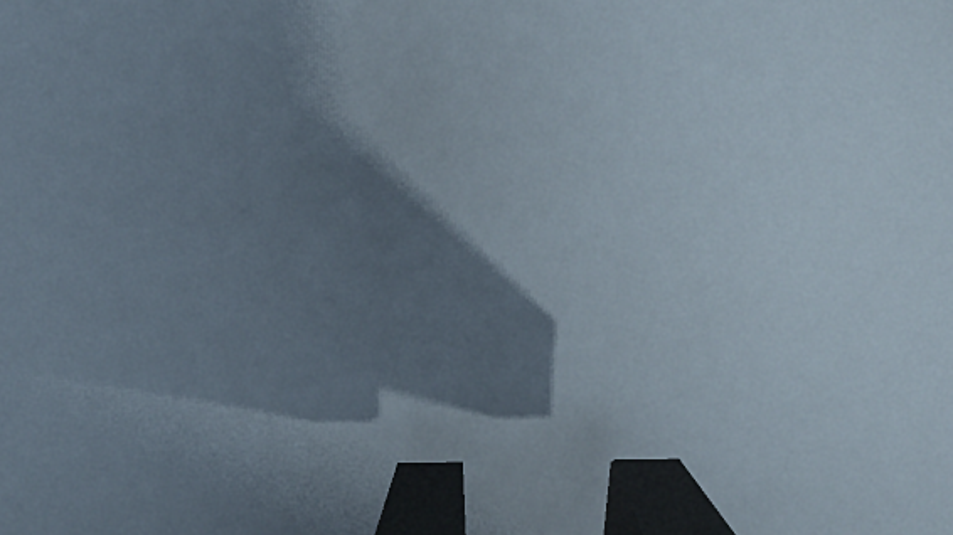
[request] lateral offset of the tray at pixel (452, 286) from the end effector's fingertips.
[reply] left by 0.4 inches
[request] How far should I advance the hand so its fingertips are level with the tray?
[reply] 0.7 inches
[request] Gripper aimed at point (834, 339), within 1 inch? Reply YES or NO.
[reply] NO
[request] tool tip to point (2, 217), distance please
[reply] 2.8 inches
